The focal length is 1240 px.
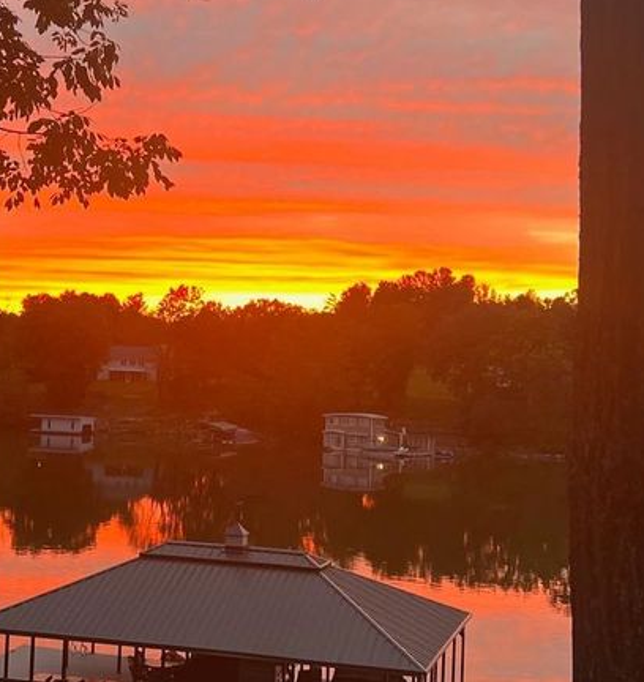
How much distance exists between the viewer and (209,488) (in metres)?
71.6

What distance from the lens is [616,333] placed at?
4366 millimetres

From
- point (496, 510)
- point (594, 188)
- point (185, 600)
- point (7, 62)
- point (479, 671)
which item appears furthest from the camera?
point (496, 510)

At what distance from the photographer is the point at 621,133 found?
447cm

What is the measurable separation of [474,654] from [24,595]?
1332 centimetres

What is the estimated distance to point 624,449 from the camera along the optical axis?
170 inches

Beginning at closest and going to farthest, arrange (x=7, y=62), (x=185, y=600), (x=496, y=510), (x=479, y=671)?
(x=7, y=62) → (x=185, y=600) → (x=479, y=671) → (x=496, y=510)

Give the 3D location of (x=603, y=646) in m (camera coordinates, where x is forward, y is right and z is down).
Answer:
(4.28, 0.98, 1.06)

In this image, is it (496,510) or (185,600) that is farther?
(496,510)

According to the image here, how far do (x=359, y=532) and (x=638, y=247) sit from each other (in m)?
50.2

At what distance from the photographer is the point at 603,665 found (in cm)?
426

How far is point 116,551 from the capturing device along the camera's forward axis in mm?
45971

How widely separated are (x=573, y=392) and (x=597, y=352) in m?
0.18

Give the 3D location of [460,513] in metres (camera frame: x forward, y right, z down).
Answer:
(61.92, 6.90, 8.67)

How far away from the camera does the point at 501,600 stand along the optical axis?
39.1 meters

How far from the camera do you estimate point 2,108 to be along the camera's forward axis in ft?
33.0

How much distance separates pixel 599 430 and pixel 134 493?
6503cm

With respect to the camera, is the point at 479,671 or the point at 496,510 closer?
the point at 479,671

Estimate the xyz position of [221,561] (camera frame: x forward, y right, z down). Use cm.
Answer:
(2345, -192, 422)

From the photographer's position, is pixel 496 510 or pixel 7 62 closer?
pixel 7 62

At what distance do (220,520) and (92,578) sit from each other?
34949 millimetres

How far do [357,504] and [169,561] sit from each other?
4259cm

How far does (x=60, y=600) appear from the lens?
72.5 ft
